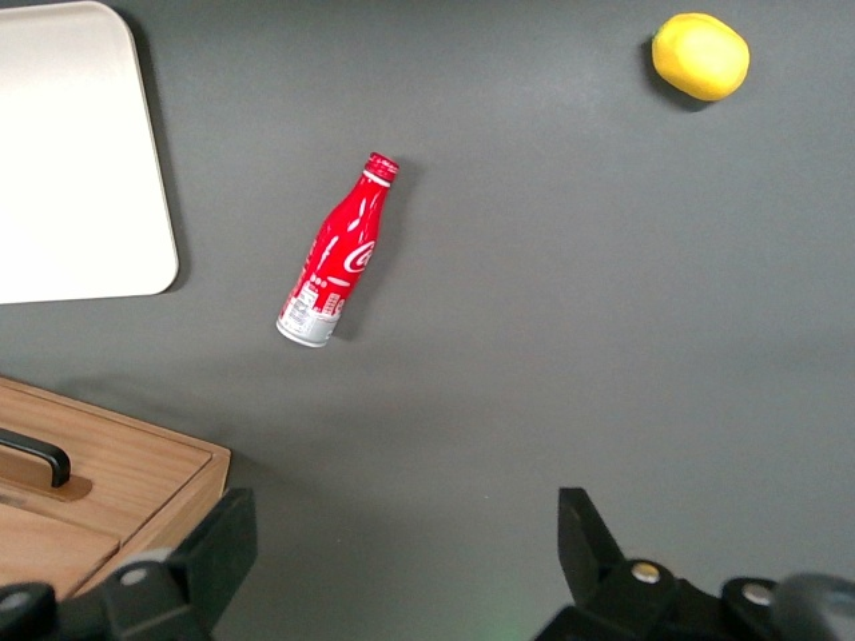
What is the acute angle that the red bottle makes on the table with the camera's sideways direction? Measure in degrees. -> 61°
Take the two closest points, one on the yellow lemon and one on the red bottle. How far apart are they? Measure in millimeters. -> 229 mm
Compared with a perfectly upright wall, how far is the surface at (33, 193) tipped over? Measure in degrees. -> 89°
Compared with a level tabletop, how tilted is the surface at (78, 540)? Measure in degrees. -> 83°
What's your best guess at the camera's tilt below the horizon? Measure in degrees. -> 75°
